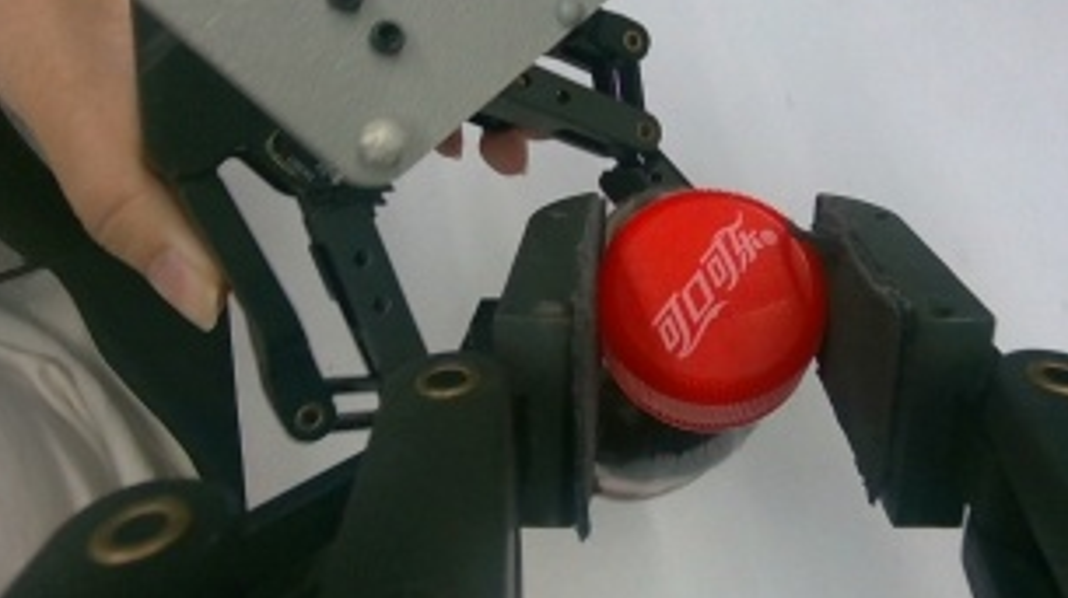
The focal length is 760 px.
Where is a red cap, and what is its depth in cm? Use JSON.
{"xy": [709, 274], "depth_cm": 9.1}
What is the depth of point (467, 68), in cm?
10.5
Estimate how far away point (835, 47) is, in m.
0.377
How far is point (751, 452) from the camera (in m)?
0.305
